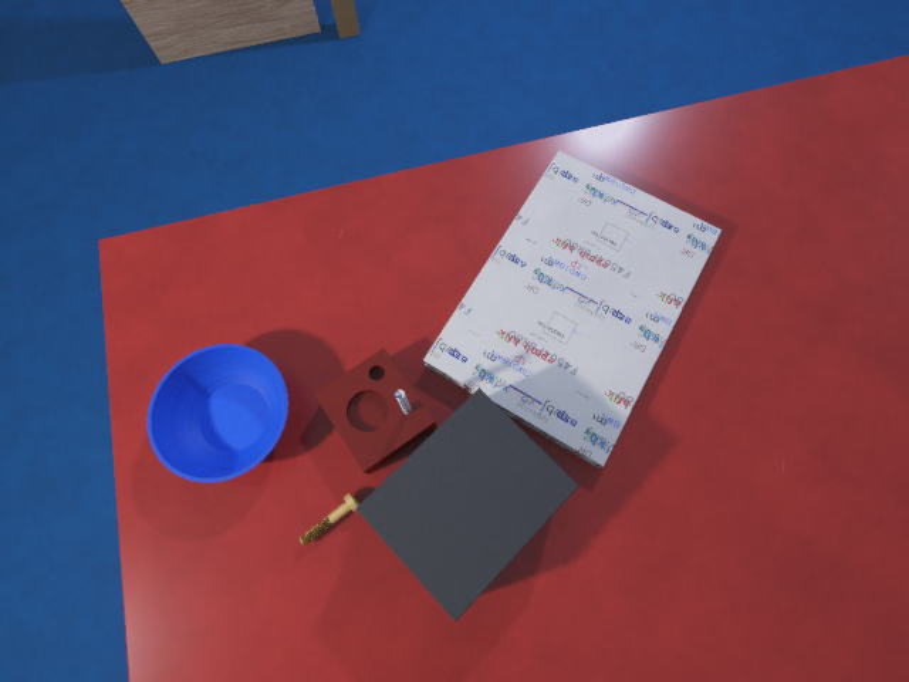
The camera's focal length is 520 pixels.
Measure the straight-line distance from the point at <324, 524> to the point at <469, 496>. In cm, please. 12
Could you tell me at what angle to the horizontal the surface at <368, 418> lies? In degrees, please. 0
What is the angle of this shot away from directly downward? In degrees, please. 18
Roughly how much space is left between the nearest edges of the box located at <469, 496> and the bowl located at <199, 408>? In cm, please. 8
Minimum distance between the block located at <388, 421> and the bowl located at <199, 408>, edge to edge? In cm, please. 2
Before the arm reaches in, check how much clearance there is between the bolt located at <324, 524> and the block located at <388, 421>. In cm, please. 2
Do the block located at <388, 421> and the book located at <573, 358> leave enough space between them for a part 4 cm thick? Nope
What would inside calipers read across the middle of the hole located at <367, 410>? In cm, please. 3
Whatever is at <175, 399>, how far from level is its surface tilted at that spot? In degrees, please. 56
